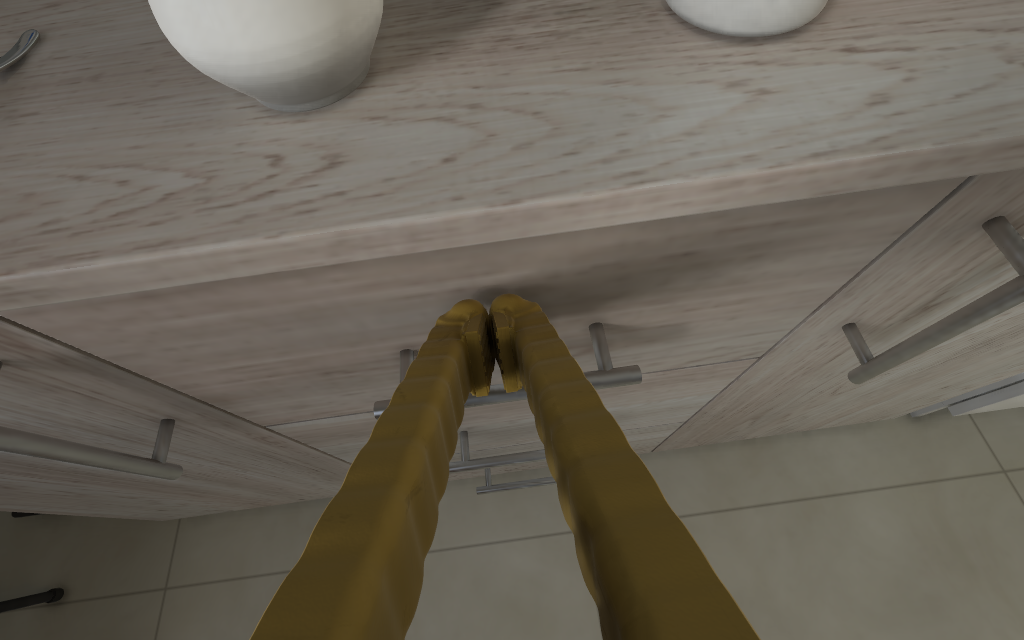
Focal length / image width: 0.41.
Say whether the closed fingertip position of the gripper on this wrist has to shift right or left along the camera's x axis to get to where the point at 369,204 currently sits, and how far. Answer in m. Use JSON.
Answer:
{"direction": "left", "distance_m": 0.045}

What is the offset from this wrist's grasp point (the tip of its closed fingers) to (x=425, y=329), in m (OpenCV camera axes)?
(-0.043, -0.003, 0.037)

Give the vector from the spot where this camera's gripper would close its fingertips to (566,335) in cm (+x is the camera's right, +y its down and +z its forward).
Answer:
(4.8, 0.2, 7.1)

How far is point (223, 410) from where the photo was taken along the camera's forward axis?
1.162ft

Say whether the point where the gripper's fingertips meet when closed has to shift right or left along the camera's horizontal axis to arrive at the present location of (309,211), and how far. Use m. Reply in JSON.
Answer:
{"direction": "left", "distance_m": 0.068}

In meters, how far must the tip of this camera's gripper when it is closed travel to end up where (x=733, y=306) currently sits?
0.173

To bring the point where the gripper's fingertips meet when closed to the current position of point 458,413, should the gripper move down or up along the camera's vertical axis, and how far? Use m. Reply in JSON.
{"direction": "down", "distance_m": 0.027}

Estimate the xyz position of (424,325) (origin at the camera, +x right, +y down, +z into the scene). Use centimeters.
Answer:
(-5.3, 0.3, 26.6)

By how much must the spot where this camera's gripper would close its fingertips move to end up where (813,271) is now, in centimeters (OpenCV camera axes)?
(19.3, -3.8, 3.3)

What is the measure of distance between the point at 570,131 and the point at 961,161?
155mm

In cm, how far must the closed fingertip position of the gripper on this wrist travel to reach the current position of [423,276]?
4.8

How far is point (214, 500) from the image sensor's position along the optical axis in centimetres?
69.7

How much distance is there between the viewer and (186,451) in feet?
1.438

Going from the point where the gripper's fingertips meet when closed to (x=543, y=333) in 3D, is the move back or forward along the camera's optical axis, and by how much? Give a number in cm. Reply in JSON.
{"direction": "back", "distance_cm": 4.7}

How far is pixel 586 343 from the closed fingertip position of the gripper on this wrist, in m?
0.110

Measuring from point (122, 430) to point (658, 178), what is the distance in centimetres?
44.8

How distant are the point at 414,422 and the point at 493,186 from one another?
9.4 centimetres

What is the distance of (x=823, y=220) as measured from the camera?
220mm

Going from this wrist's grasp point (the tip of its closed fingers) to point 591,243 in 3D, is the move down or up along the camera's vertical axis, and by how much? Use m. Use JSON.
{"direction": "up", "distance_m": 0.046}

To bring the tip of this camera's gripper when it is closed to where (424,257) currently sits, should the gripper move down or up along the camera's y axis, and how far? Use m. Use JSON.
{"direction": "up", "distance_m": 0.038}
